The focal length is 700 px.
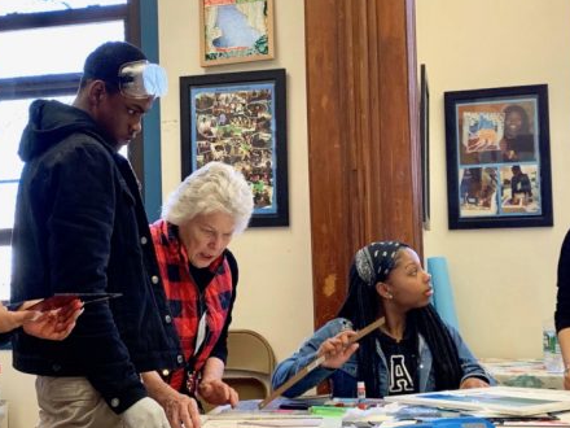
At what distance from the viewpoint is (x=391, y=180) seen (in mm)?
2185

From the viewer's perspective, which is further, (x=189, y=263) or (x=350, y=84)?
(x=350, y=84)

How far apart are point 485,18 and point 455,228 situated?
3.06 ft

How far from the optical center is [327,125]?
2213 mm

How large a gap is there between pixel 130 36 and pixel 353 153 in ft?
4.63

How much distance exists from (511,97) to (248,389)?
5.36 feet

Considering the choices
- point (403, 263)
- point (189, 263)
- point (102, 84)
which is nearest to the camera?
point (102, 84)

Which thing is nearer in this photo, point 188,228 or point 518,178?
point 188,228

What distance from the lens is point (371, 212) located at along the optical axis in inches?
85.5

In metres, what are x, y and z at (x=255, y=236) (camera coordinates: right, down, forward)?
(-0.10, 0.08, 2.55)

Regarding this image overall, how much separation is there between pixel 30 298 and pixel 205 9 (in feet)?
5.50

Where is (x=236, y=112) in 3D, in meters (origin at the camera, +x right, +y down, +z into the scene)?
(-0.17, -0.37, 2.57)

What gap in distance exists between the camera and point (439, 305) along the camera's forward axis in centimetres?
276

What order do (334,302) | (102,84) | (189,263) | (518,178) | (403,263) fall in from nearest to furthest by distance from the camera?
(102,84) → (189,263) → (403,263) → (334,302) → (518,178)

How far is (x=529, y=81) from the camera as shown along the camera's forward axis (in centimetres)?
296

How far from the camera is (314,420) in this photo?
1.20 metres

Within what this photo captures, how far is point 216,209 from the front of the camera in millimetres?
1595

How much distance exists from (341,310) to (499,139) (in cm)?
137

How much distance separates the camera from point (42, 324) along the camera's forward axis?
1045mm

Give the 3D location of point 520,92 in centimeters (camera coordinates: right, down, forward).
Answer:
(101, -52, 295)

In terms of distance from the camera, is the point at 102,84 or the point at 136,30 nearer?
the point at 102,84

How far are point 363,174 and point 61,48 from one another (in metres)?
1.81

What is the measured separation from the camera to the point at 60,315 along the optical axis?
103 centimetres
